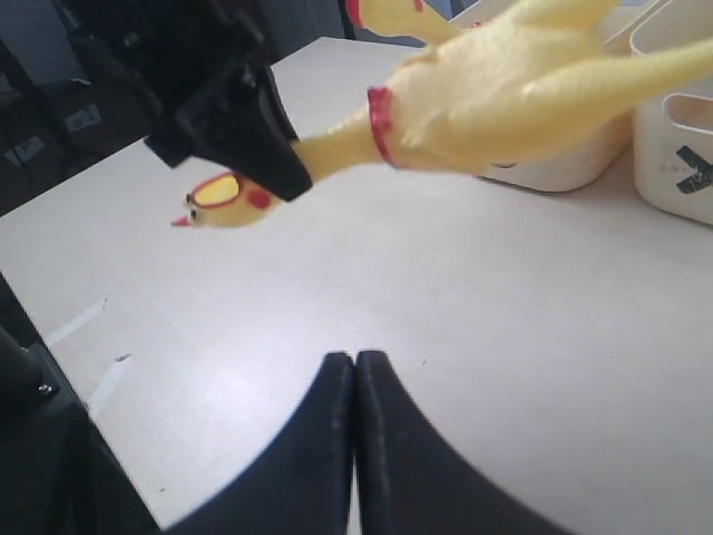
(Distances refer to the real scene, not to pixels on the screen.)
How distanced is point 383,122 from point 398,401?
0.610 ft

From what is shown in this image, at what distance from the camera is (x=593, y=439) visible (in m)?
0.347

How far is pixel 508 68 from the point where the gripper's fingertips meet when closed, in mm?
162

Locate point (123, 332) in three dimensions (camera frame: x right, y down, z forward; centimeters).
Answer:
(-23.4, 8.9, 55.7)

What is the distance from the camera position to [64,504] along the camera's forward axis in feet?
1.413

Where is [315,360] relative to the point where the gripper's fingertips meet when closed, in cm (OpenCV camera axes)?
(-3.2, 6.5, 33.8)

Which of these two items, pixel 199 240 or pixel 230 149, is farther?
pixel 199 240

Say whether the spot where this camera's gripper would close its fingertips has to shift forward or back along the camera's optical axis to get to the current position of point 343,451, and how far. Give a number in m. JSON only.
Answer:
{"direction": "back", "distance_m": 0.041}

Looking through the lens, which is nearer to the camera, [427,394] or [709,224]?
[427,394]

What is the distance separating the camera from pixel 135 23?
0.751ft

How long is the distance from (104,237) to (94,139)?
1400mm

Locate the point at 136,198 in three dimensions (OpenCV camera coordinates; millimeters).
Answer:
(-310, -65, 785)

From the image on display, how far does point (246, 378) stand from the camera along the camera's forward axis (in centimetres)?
46.4

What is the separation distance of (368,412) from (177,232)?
63.4 centimetres

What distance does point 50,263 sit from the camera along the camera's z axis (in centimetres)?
70.8

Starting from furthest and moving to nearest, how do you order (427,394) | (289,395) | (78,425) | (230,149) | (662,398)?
(78,425) → (289,395) → (427,394) → (662,398) → (230,149)

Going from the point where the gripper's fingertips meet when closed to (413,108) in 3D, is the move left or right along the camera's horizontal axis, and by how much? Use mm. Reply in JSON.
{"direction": "right", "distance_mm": 28}

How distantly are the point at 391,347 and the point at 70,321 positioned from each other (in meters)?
0.368

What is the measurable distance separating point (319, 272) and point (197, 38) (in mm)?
334

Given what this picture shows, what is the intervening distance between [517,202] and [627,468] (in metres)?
0.281

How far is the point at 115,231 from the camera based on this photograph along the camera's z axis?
0.728 metres

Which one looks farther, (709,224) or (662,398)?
(709,224)

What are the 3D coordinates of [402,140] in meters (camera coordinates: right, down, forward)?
(0.022, -0.048, 0.254)

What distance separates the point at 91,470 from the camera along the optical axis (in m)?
0.444

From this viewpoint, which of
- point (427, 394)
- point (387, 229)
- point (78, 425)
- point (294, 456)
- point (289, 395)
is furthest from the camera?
point (387, 229)

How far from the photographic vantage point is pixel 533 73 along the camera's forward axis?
21.9 cm

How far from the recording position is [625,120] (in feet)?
1.677
